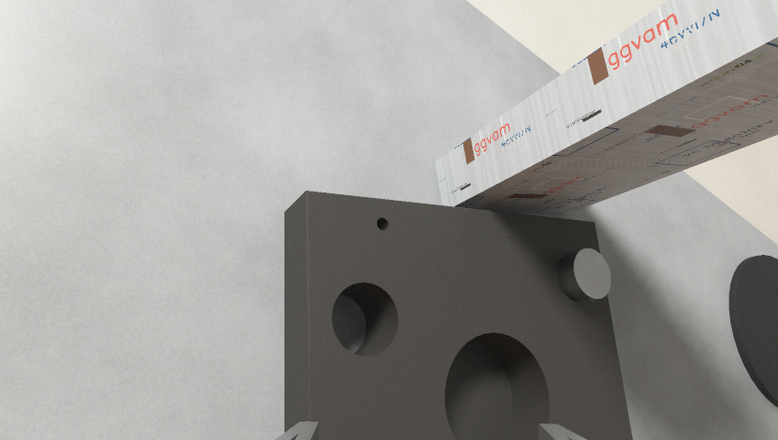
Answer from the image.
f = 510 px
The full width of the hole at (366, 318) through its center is 0.022 meters.
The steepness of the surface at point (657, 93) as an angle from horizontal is 90 deg.
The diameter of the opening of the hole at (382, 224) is 0.004 meters.
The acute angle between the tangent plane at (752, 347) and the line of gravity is 90 deg.
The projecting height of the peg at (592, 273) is 0.009 meters.
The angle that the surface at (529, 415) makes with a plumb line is 0 deg.
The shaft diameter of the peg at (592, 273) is 0.019 meters.
